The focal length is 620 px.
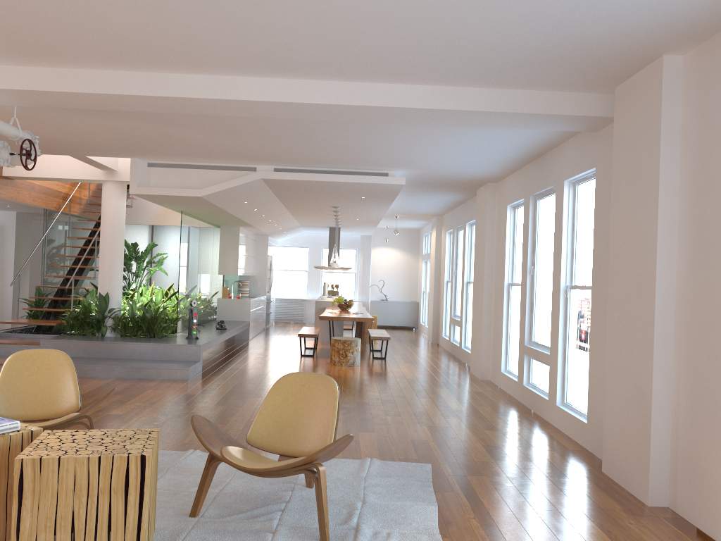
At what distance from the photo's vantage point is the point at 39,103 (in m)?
4.98

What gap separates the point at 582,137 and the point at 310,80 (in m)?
2.50

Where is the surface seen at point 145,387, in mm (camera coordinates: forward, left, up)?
(7111, 2450, -1327)

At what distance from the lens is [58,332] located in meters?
9.26

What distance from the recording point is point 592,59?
401 centimetres

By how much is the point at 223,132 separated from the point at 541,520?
14.6 feet

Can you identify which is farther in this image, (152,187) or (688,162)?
(152,187)

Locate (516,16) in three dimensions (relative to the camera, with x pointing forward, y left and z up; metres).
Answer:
(3.41, -0.85, 1.39)

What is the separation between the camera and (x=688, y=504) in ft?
11.9

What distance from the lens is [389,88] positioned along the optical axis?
4668 mm

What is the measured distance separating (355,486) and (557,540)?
128cm

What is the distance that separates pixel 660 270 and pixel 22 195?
350 inches

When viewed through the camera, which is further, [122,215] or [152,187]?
[122,215]

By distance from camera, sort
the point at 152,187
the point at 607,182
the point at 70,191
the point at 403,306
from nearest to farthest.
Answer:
1. the point at 607,182
2. the point at 152,187
3. the point at 70,191
4. the point at 403,306

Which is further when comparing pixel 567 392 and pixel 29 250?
pixel 29 250

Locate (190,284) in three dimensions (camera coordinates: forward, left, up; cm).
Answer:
(1035, 282, -24)

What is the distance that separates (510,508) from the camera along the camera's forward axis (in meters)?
3.73

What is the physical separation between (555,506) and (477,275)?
547cm

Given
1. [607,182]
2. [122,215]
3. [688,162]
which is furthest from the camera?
[122,215]

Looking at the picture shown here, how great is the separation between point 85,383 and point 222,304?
17.7 ft

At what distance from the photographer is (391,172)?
313 inches

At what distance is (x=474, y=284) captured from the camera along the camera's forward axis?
917 centimetres

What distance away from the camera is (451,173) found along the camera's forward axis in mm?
7955
